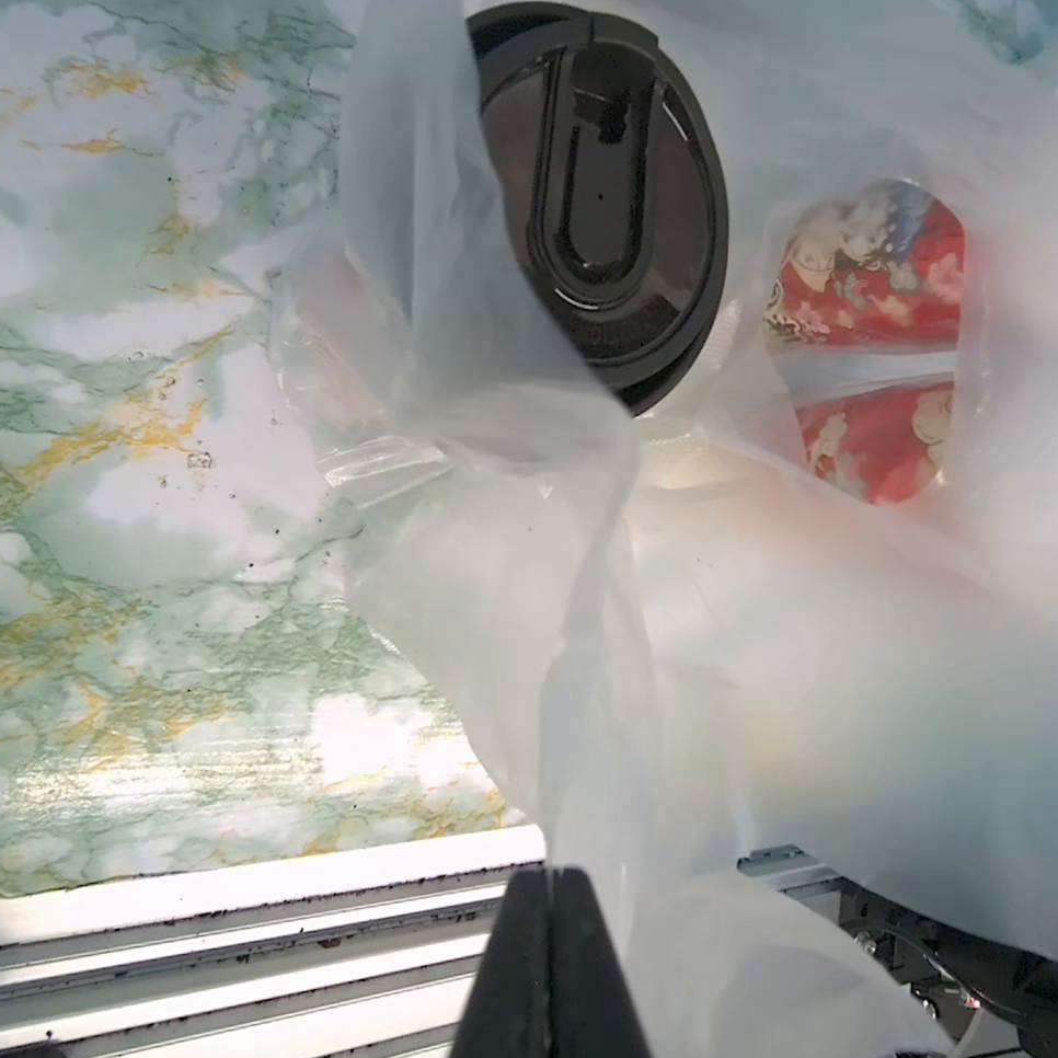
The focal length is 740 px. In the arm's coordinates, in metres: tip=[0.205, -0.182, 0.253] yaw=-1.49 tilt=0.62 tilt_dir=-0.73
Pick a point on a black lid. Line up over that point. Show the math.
Black lid: pixel (598, 138)
Going straight down, the gripper lands at: (270, 593)
Error right in the image ~ 0.047 m
Error up in the image ~ 0.121 m
Image right, in the arm's axes = (cos(yaw), sin(yaw)) = (cos(-1.49), sin(-1.49)) = (0.081, -0.997)
Image up, in the arm's axes = (-sin(yaw), cos(yaw)) = (0.997, 0.081)
Move = error right * image right + error up * image up = 0.047 * (0.081, -0.997) + 0.121 * (0.997, 0.081) = (0.124, -0.037) m
Goal = tip + move = (0.205, -0.182) + (0.124, -0.037) = (0.329, -0.219) m
Distance to move = sqrt(0.124**2 + (-0.037)**2) = 0.129 m
Already lined up (within 0.02 m)? 0.129 >= 0.02, so no
